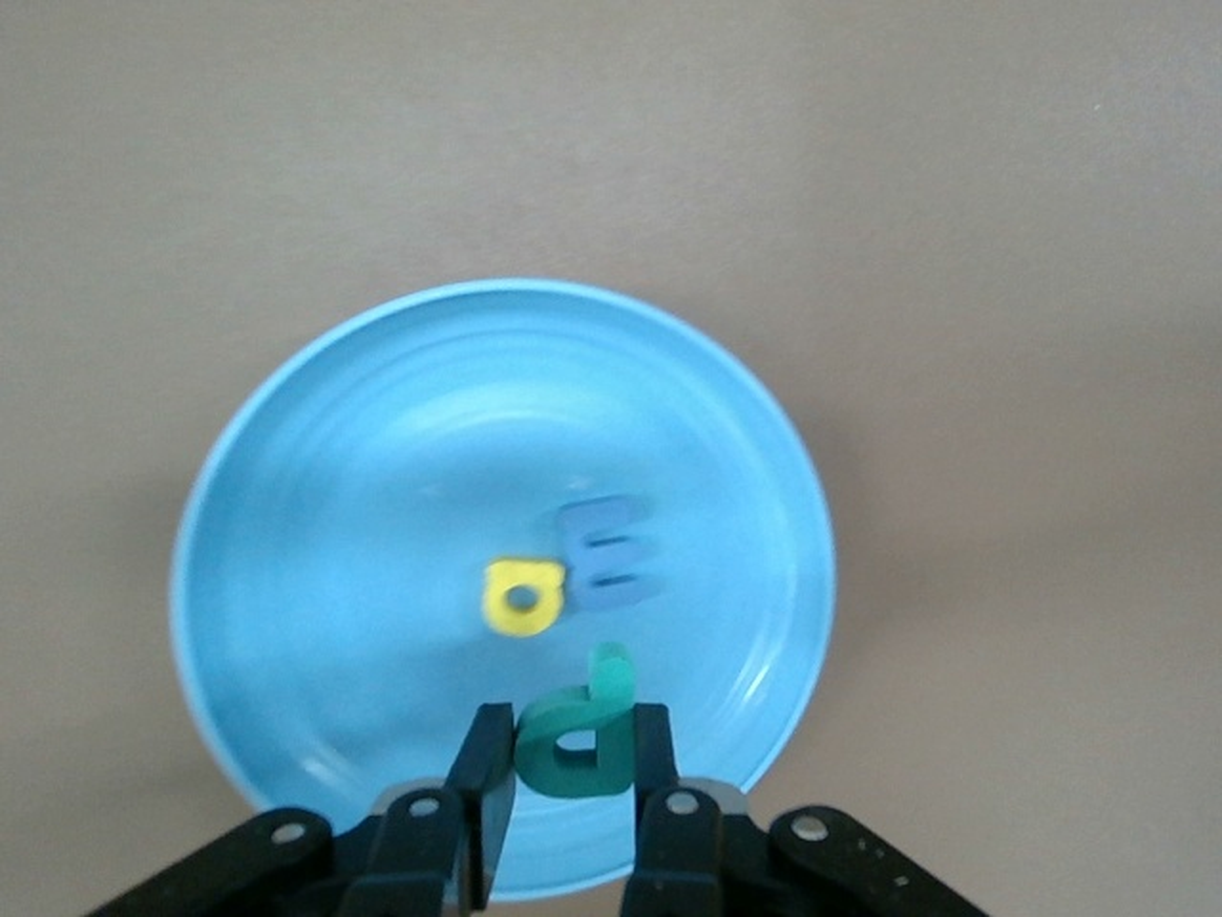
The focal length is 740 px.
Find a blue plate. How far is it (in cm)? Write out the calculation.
Position in the image: (417, 449)
Edge pixels: (173, 579), (828, 513)
Apparent size = sqrt((828 - 173)**2 + (579 - 513)**2) = 658 px
Actual size ~ 19.3 cm
Depth = focal length * actual size / apparent size = 740 * 19.3 / 658 = 21.7 cm
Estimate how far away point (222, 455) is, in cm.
19.9
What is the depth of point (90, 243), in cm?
20.9
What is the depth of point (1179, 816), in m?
0.314
